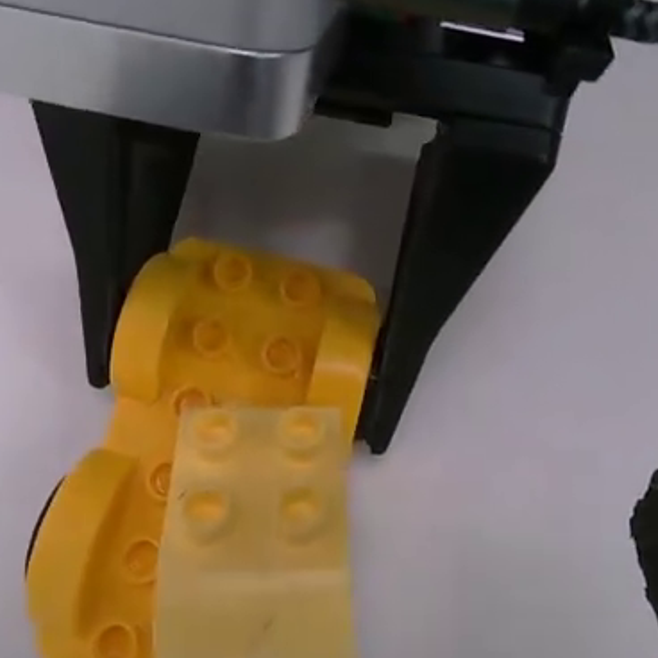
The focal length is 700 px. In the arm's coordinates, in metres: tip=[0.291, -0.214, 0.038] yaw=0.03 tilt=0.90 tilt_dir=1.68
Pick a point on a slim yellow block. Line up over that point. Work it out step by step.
Slim yellow block: at (253, 603)
Where the gripper would land: (322, 523)
Offset right in the picture ≈ -0.011 m
Offset up in the picture ≈ -0.013 m
Picture right, in the arm's axes = (cos(yaw), sin(yaw)) = (cos(0.03), sin(0.03)) = (1.000, 0.030)
Picture up, in the arm's axes = (-sin(yaw), cos(yaw)) = (-0.030, 1.000)
Move = offset right × picture right + offset up × picture up = -0.011 × (1.000, 0.030) + (-0.013) × (-0.030, 1.000) = (-0.011, -0.013) m
New position = tip + move = (0.291, -0.214) + (-0.011, -0.013) = (0.280, -0.227) m
Distance to move = √((-0.011)² + (-0.013)²) = 0.017 m
Lined up already (within 0.02 m)? 0.017 < 0.02, so yes
